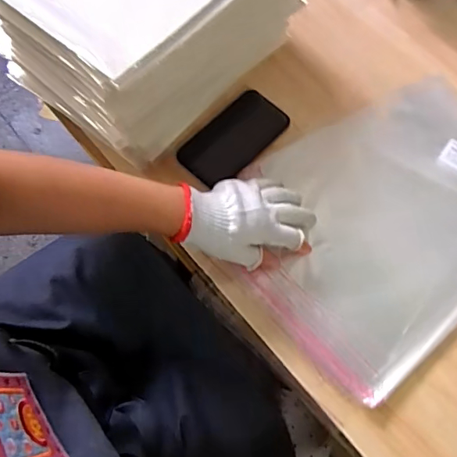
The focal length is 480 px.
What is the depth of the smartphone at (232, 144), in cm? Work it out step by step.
Edge pixels: (193, 175), (273, 103)
True size parallel to the image plane: about 14.3 cm
Size in pixels = sqrt((273 - 193)^2 + (175 - 103)^2) = 108 px
Distance = focal length * true size / size in pixels = 480 * 14.3 / 108 = 63.6 cm
